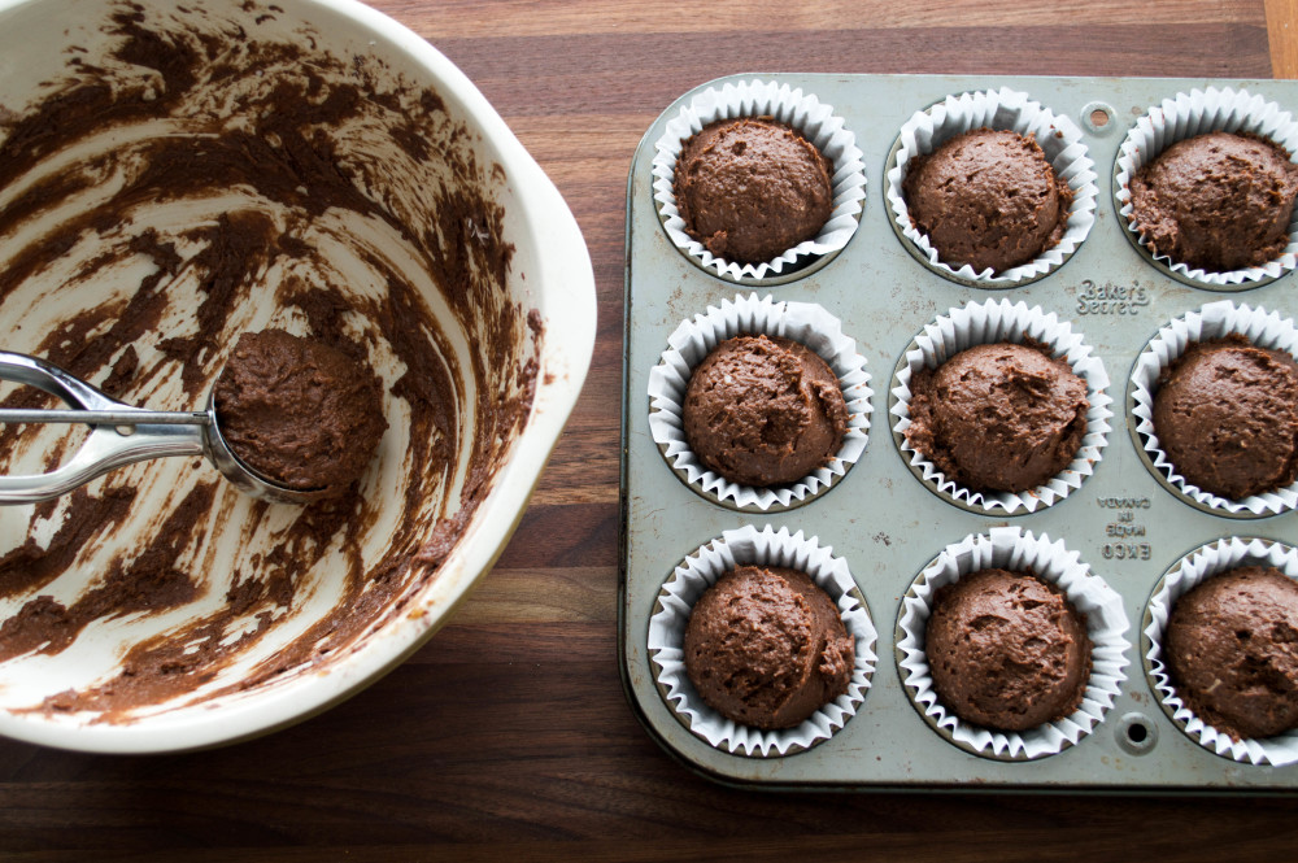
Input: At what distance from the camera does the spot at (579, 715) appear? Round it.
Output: 34 centimetres.
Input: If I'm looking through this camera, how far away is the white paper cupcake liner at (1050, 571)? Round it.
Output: 33 centimetres.
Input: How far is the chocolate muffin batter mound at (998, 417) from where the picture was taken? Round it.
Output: 32 centimetres.
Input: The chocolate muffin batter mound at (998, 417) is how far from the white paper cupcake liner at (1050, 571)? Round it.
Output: 5 centimetres.
